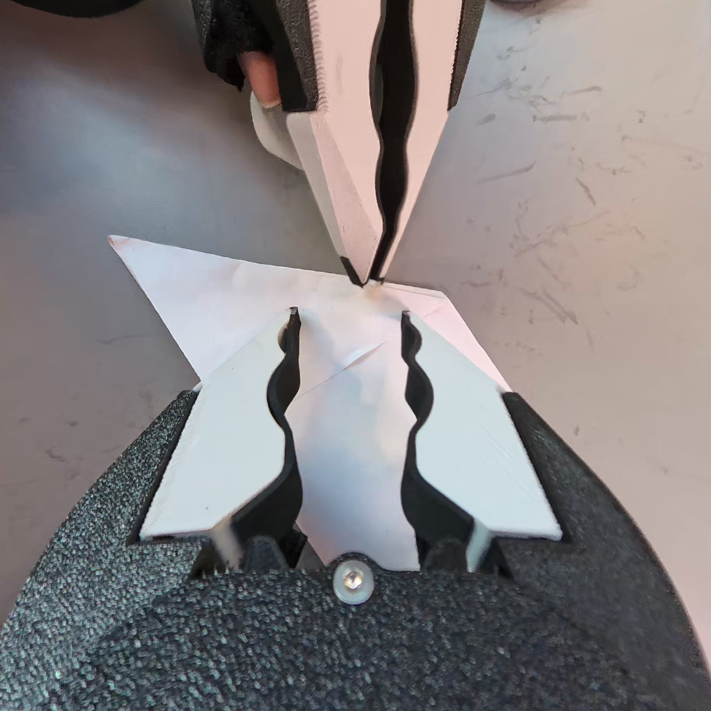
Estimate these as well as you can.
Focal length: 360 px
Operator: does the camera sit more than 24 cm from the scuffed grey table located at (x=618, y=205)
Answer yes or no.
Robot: No
